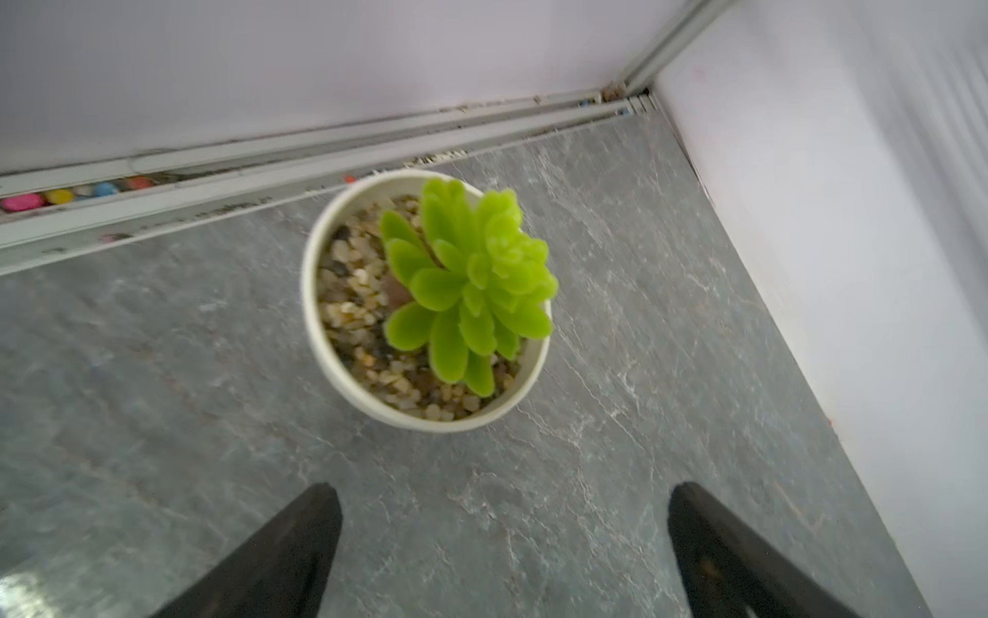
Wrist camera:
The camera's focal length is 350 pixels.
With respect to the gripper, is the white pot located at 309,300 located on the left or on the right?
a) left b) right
a
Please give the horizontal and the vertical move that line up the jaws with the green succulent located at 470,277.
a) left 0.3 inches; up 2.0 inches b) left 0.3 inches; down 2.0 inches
a
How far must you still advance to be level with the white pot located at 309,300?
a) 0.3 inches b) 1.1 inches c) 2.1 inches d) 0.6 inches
b
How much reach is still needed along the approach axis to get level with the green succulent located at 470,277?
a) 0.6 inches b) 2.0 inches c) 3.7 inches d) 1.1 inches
d
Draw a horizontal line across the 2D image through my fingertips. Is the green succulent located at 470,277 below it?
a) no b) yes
a
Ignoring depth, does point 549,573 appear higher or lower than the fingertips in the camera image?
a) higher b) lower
b
